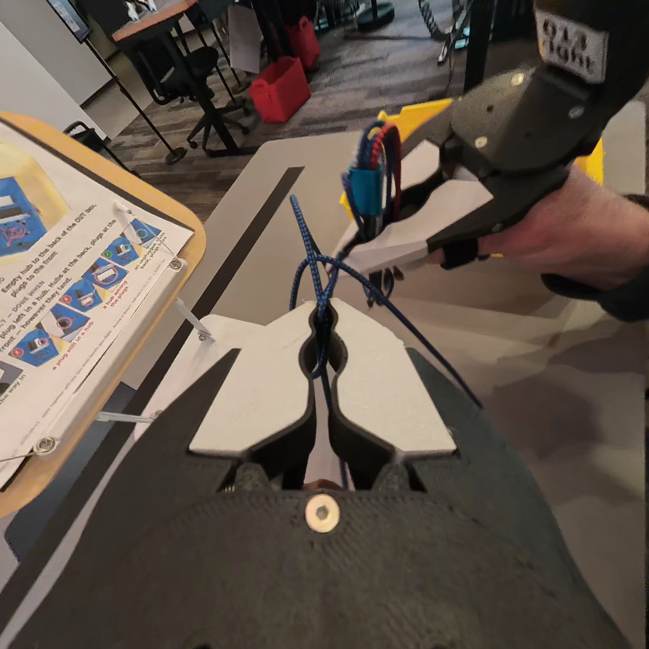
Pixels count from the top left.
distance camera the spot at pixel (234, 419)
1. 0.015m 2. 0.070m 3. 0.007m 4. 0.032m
2
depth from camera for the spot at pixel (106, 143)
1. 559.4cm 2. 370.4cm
2
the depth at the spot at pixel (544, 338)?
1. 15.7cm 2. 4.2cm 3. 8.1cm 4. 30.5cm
4
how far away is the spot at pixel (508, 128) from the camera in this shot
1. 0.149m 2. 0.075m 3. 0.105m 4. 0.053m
1
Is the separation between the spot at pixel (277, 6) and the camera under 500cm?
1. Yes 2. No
1
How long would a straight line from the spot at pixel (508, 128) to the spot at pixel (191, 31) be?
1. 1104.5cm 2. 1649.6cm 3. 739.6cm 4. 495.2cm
3
